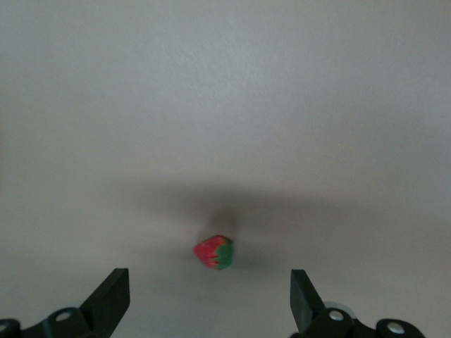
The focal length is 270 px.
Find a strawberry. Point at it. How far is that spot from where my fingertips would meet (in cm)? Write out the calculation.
Where the fingertips would meet: at (210, 275), depth ~ 16.4 cm
Strawberry: at (214, 252), depth ~ 25.5 cm
Ahead = object depth - fingertip depth = 25.5 - 16.4 = 9.1 cm
Right of the fingertips ~ -0.2 cm
Down from the fingertips ~ 1.3 cm
Straight-line distance = sqrt(ahead**2 + right**2 + down**2) = sqrt(9.1**2 + (-0.2)**2 + 1.3**2) = 9.2 cm
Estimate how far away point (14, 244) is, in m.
0.273
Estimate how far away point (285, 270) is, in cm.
28.0
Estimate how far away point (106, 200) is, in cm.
26.7
